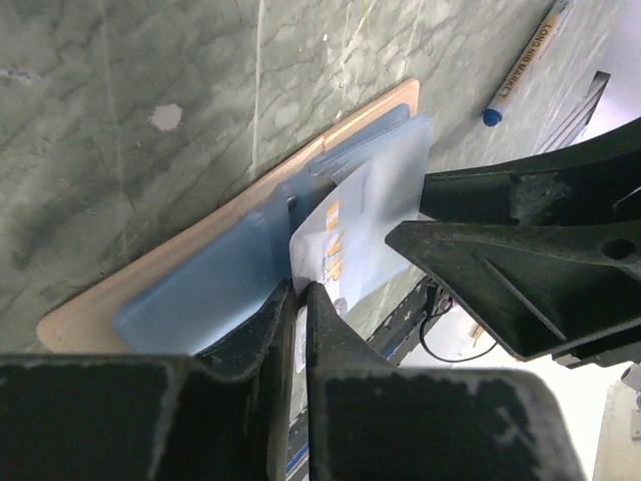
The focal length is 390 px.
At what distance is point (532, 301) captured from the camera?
0.508ft

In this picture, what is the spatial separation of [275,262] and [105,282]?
0.184 ft

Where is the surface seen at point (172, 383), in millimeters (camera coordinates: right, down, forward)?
(-12, 12, 33)

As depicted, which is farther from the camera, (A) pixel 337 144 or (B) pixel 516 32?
(B) pixel 516 32

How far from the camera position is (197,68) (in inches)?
3.68

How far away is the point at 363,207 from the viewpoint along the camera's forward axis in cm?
15.9

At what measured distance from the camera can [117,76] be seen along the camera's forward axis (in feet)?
0.267

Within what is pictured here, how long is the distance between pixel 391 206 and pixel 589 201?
8.0 centimetres

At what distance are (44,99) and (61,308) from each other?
0.050 metres

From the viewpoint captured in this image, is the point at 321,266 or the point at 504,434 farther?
the point at 321,266

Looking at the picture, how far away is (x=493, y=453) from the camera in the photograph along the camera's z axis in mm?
30

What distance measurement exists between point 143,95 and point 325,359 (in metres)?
0.070

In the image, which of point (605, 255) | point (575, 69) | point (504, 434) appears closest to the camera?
point (504, 434)

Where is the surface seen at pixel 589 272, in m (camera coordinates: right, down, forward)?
(0.100, 0.011, 0.144)

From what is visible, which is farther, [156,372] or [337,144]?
[337,144]

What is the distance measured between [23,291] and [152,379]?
0.253 ft

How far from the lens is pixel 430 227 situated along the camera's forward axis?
159 millimetres

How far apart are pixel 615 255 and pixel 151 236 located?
5.65 inches

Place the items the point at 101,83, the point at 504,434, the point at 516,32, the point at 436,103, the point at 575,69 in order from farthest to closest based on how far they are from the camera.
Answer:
the point at 575,69 → the point at 516,32 → the point at 436,103 → the point at 101,83 → the point at 504,434

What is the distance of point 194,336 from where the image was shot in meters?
0.127

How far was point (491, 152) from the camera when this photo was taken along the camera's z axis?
293mm

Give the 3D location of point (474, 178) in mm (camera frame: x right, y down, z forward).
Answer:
(69, -28, 174)

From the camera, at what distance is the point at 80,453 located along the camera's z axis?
29 mm
